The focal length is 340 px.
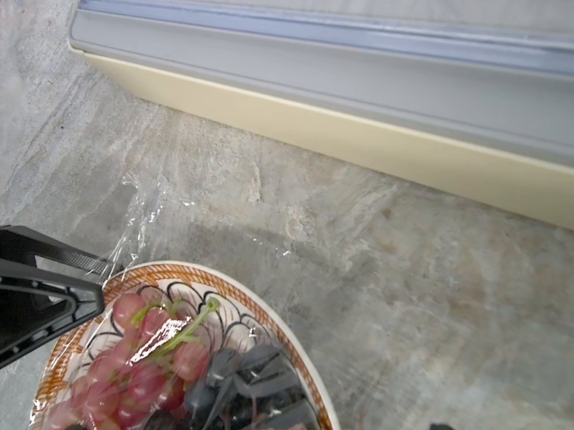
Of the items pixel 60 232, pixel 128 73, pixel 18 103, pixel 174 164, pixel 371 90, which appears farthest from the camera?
pixel 18 103

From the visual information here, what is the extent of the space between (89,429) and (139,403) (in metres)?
0.03

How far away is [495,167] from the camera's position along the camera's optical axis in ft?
0.43

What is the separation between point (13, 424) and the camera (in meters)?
0.26

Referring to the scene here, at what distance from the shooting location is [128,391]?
0.17 m

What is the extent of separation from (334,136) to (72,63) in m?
0.29

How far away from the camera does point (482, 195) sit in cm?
16.1

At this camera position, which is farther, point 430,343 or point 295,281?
point 295,281

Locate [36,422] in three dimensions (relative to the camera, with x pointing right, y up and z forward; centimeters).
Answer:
(-16.0, -12.4, 19.9)

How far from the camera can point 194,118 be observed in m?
0.26

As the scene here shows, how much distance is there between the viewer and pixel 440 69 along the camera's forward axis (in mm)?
133

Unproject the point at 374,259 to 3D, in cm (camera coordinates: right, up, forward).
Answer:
(4.6, -2.3, 18.5)

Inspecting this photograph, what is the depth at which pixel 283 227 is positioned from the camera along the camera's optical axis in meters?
0.21

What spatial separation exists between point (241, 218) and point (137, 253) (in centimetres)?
8.9

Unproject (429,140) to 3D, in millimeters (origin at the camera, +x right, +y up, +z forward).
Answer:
(53, 25, 136)

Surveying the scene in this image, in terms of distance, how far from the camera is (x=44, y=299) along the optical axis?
0.18 meters

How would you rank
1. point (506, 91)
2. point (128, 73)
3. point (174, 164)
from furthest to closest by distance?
point (174, 164), point (128, 73), point (506, 91)

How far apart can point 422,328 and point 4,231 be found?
24.5 centimetres

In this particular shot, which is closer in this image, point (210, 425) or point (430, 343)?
point (210, 425)

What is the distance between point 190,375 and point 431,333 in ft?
0.40

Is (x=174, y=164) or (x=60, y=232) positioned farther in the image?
(x=60, y=232)

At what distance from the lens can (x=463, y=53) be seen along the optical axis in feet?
0.43
